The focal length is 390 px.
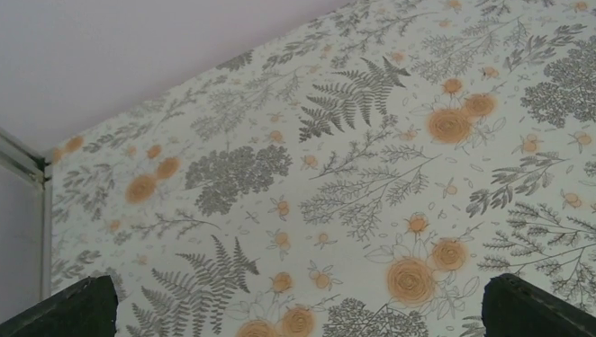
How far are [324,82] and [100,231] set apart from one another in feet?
1.069

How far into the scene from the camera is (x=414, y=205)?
37.9 cm

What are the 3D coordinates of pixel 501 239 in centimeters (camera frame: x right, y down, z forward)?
(17.8, 6.2, 34.3)

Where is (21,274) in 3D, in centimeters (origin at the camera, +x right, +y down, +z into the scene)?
(-33.4, 12.8, 46.3)

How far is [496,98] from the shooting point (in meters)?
0.420

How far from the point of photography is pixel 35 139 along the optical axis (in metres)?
0.552

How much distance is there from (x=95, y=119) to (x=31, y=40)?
14.0cm

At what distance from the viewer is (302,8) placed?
0.556 metres

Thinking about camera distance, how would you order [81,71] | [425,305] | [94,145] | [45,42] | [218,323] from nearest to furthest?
[425,305] → [218,323] → [45,42] → [81,71] → [94,145]

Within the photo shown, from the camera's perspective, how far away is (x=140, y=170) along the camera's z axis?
48.9 cm

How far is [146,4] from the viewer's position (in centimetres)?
46.9

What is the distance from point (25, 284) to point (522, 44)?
654 mm

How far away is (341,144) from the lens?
1.433 feet

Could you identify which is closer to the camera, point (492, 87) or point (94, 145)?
point (492, 87)

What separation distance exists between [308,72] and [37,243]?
0.411 m

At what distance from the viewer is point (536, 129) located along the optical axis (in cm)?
38.9

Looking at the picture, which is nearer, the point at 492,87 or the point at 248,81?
the point at 492,87

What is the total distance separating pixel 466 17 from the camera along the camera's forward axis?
0.493m

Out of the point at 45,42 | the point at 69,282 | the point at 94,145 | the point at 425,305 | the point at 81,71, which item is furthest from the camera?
the point at 94,145

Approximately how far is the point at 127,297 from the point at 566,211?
42.5 centimetres

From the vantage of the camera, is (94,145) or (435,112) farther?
(94,145)

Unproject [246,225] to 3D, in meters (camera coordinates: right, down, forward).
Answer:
(-0.055, 0.059, 0.412)

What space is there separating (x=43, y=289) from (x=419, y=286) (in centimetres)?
41.0
